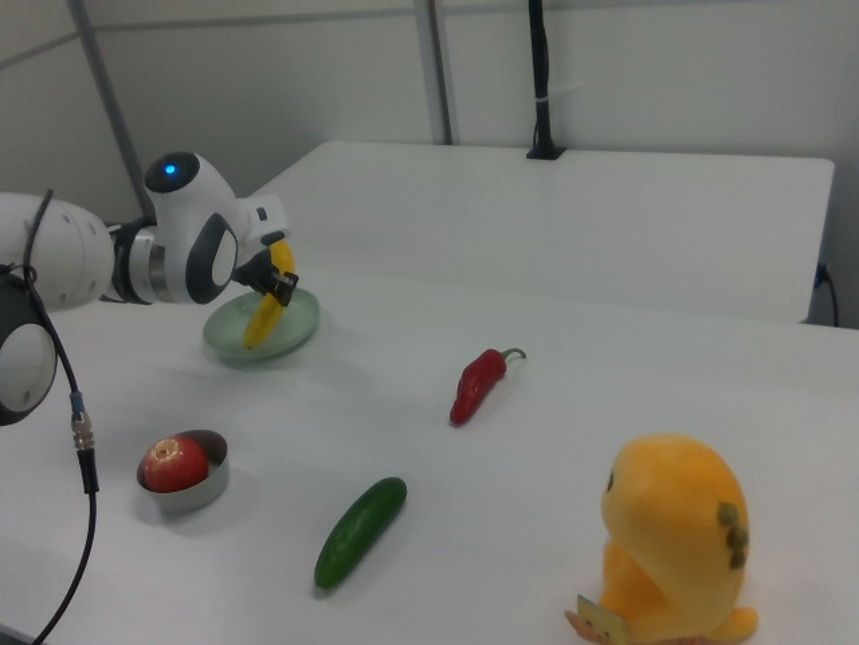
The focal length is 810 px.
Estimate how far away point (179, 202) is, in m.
0.967
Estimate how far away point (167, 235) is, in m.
0.970
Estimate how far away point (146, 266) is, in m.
0.974
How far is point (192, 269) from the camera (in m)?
0.968
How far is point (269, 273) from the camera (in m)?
1.182
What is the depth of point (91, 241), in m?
0.761
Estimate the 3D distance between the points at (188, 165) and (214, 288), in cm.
14.9
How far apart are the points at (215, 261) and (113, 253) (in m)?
0.197
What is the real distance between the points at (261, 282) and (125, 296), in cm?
23.5
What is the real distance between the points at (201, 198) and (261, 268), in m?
0.194
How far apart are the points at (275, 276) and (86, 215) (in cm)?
43.2
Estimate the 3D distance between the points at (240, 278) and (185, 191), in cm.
21.6
